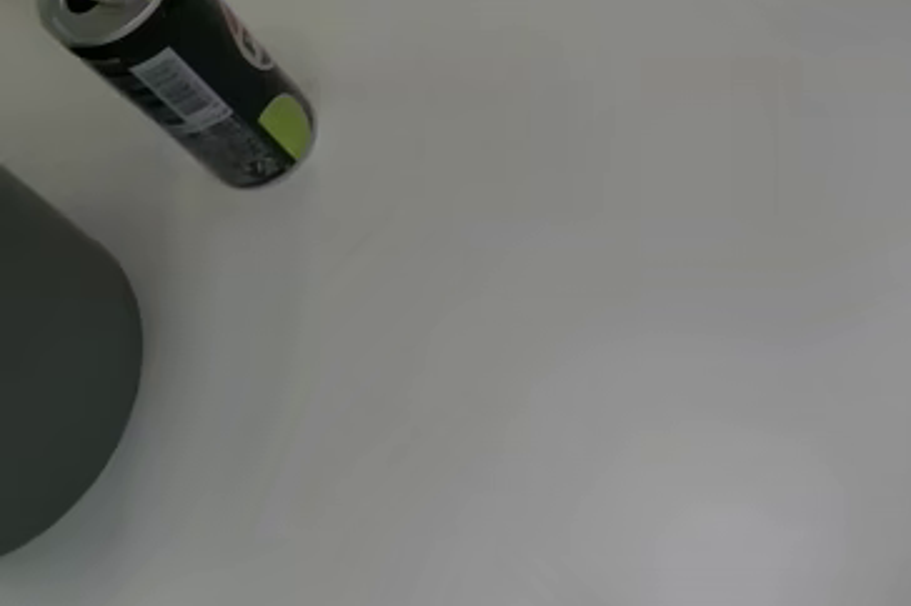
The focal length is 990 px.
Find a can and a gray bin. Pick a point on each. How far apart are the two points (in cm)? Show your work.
Can: pixel (181, 58), depth ≈ 34.1 cm
Gray bin: pixel (51, 379), depth ≈ 35.8 cm
Gap across the image ≈ 12.4 cm
Depth gap = 35.8 - 34.1 = 1.7 cm
Straight-line distance = √(gap across the image² + depth gap²) = √(12.4² + 1.7²) = 12.5 cm
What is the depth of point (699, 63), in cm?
38.8
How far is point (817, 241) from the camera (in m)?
0.36
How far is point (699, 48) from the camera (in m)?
0.39
